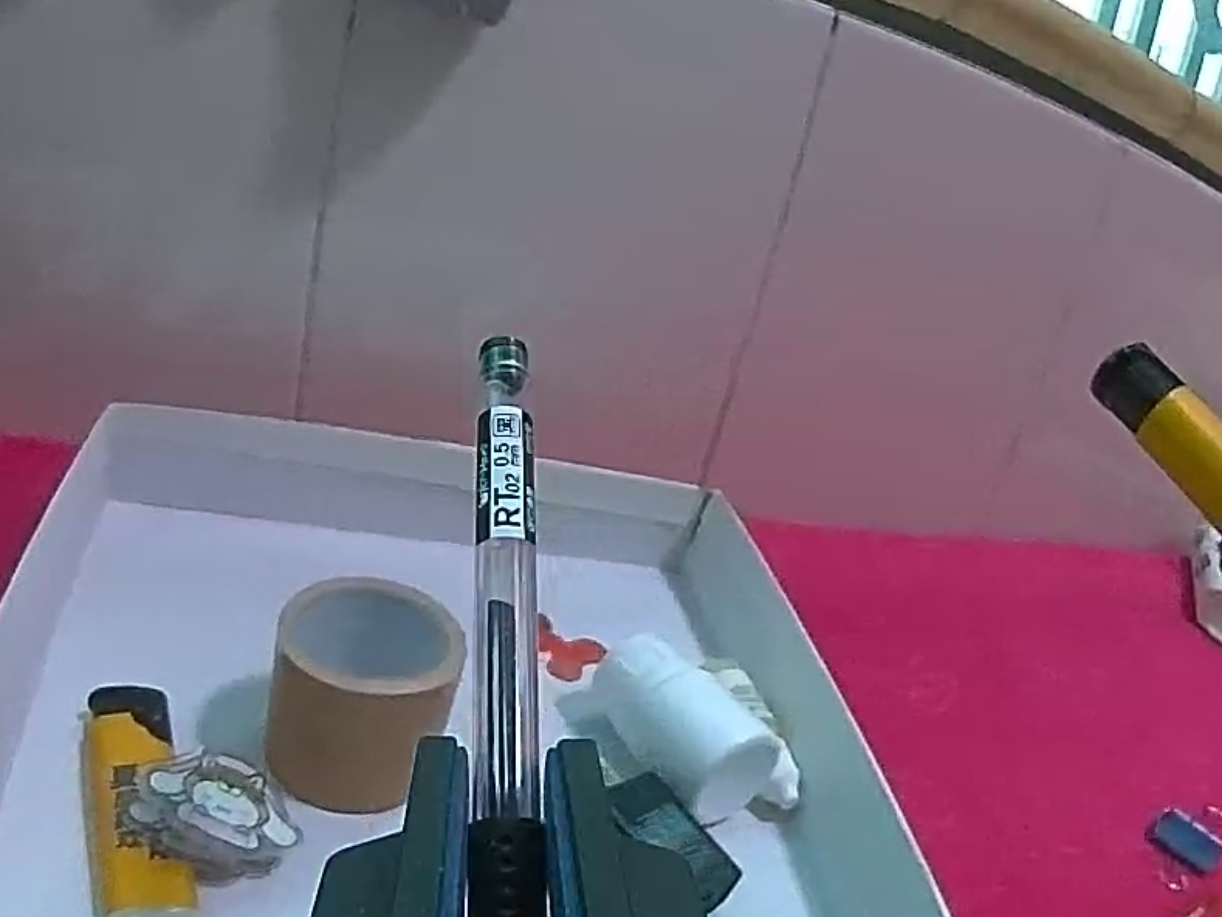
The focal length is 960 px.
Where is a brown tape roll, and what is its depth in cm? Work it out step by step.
Pixel: (367, 651)
Edge pixels: (350, 813), (378, 579)
Size in the image = sqrt((378 - 350)**2 + (813 - 579)**2) = 236 px
Actual size ~ 6.7 cm
Distance from the camera = focal length * actual size / size in the image = 960 * 6.7 / 236 = 27.3 cm
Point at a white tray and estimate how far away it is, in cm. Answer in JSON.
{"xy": [178, 532], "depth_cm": 35.1}
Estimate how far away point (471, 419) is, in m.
0.418
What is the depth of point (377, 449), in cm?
36.7
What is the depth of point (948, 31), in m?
0.387
